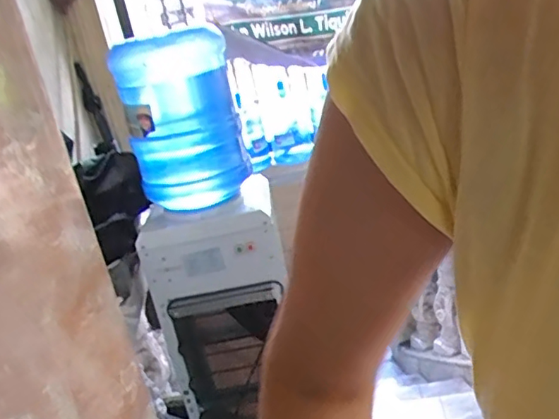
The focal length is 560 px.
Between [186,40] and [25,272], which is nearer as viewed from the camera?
[25,272]

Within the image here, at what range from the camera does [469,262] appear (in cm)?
24.3

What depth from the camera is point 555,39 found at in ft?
0.632

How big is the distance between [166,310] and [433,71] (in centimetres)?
116.7

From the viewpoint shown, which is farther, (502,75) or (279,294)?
(279,294)

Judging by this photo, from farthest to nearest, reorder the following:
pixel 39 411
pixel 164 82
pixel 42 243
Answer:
1. pixel 164 82
2. pixel 42 243
3. pixel 39 411

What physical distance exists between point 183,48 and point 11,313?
731 millimetres

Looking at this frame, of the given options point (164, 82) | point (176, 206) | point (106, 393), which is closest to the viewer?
point (106, 393)

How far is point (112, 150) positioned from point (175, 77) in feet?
1.602

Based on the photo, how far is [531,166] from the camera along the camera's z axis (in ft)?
0.681

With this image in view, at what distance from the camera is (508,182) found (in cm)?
21.5

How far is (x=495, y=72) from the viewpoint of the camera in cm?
20.3

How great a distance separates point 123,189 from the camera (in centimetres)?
137.1

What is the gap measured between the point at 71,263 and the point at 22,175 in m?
0.129

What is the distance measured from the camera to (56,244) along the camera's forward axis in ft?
2.352

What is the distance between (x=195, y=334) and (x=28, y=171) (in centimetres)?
72.3

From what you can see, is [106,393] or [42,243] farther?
[106,393]

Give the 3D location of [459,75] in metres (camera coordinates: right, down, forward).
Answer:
(0.067, -0.050, 0.211)

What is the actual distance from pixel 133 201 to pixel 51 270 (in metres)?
0.704

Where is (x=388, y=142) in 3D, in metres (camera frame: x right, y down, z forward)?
(0.045, -0.028, 0.235)

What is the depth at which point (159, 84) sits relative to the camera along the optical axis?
113.4 cm

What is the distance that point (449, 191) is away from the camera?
233mm

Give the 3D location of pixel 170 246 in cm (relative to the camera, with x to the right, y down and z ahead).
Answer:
(-24.2, 8.2, 125.3)
